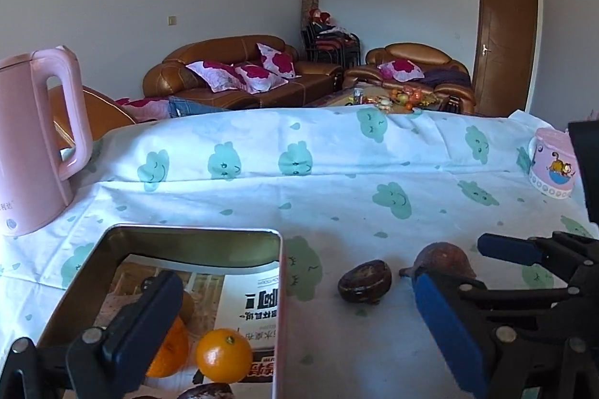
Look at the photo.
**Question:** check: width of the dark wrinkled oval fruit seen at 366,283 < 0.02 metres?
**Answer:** No

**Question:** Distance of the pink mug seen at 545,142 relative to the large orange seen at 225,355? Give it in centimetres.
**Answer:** 46.7 centimetres

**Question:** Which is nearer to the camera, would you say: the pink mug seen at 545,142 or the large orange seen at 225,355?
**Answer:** The large orange

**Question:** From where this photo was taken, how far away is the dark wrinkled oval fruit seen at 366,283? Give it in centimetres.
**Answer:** 19.3 centimetres

